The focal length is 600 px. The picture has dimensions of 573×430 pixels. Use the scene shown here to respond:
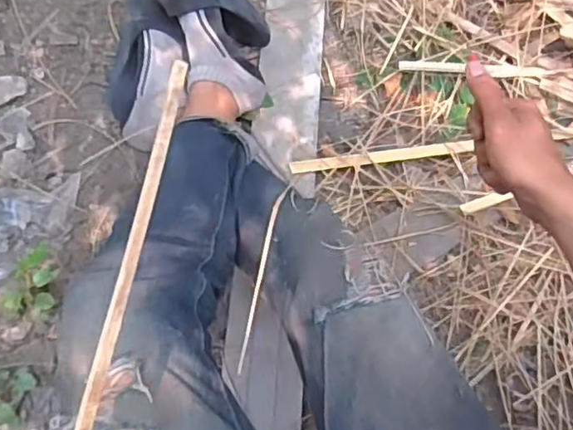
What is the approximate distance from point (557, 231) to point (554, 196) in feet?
0.095

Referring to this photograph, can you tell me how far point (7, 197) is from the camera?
38.86 inches

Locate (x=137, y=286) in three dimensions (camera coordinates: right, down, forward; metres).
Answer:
(-0.125, 0.060, 0.574)

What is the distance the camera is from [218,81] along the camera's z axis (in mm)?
882

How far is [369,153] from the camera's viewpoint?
0.946 metres

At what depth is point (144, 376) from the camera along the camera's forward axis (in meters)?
0.538

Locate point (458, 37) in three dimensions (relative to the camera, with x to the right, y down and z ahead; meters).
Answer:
(0.311, -0.320, 1.007)

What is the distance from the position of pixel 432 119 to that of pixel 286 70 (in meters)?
0.269

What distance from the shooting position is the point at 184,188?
28.03 inches

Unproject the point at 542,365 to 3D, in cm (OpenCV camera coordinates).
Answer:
(35.5, 20.6, 79.0)

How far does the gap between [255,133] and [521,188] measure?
0.596 meters

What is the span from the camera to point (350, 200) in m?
0.931

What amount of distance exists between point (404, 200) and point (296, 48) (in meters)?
0.351

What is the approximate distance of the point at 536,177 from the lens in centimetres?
43.4

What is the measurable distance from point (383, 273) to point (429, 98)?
0.466 meters

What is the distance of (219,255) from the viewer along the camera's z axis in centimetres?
68.3

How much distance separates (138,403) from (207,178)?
29.7cm

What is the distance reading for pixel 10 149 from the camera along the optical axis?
1010 mm
